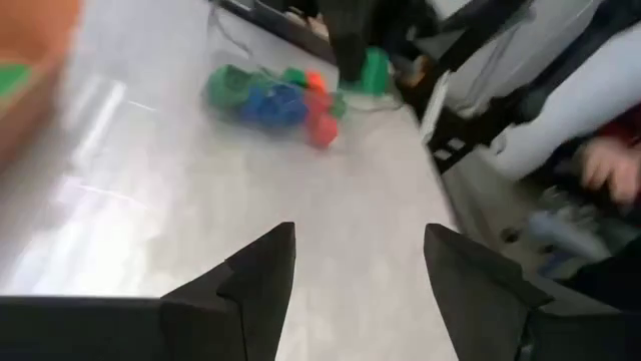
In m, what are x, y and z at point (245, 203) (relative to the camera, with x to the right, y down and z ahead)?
(-0.081, 0.020, 0.340)

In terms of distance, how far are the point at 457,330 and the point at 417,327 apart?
322 mm

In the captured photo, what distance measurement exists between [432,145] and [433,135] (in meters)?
0.03

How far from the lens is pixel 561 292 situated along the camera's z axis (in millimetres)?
63

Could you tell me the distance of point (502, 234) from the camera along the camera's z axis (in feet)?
8.47

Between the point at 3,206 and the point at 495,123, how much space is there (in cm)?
90.0

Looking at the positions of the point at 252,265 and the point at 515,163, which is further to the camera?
the point at 515,163

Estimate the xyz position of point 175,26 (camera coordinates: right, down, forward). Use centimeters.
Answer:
(-20.5, -21.9, 44.7)

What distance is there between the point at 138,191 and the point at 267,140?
0.17 m

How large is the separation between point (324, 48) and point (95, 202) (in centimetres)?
50.0

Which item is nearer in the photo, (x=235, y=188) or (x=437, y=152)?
(x=235, y=188)

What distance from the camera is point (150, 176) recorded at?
299 mm

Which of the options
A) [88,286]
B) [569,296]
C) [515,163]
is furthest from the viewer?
[515,163]

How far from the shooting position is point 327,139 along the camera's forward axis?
46.2cm

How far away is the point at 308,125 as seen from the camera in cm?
44.0

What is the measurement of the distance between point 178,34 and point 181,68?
2.87 inches

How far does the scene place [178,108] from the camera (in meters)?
0.36

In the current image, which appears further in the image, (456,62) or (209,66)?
(456,62)

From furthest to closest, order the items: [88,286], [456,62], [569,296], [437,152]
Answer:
[437,152] → [456,62] → [88,286] → [569,296]

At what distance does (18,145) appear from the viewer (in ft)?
0.82

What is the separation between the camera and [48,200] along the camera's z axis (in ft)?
0.80

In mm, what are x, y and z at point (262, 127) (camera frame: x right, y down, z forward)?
(-78, -72, 418)

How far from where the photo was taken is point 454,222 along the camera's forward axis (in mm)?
549
